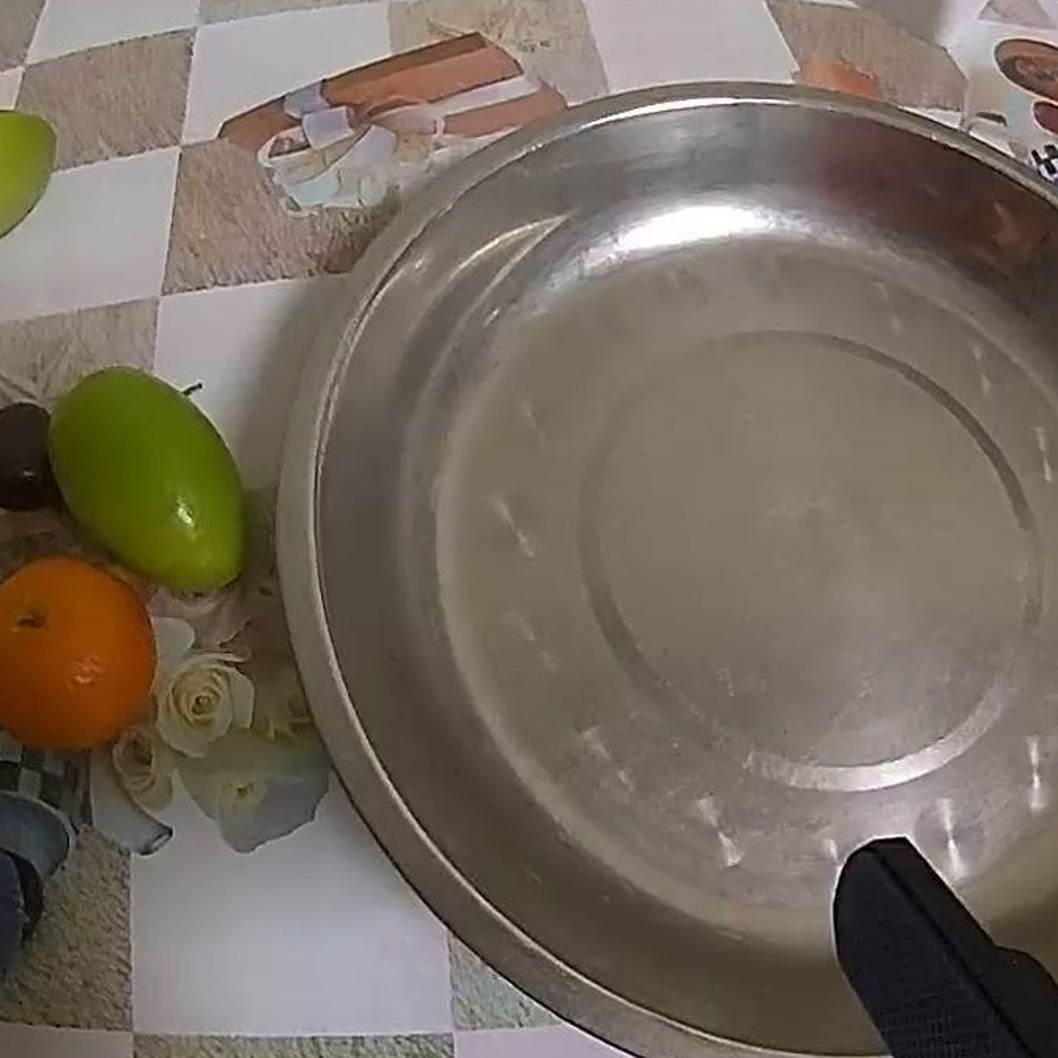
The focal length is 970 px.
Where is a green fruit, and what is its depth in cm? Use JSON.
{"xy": [150, 477], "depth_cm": 19.4}
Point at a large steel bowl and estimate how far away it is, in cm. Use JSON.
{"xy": [761, 485], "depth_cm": 21.3}
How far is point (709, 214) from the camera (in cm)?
23.6
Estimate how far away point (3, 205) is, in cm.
25.0
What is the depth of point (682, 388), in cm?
22.4
